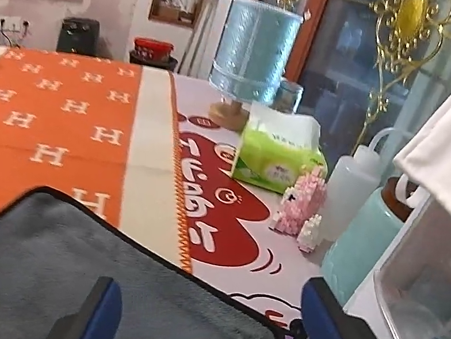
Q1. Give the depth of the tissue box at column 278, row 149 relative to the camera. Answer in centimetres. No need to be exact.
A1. In camera coordinates, the tissue box at column 278, row 149 has a depth of 50 cm.

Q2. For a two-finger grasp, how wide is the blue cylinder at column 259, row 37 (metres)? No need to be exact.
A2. The real-world width of the blue cylinder at column 259, row 37 is close to 0.13 m.

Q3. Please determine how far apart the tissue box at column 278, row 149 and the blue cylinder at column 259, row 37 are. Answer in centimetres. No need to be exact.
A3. The real-world distance between the tissue box at column 278, row 149 and the blue cylinder at column 259, row 37 is approximately 22 cm.

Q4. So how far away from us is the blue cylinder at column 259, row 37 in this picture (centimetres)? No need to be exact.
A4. Along the camera's viewing axis, the blue cylinder at column 259, row 37 is 57 cm out.

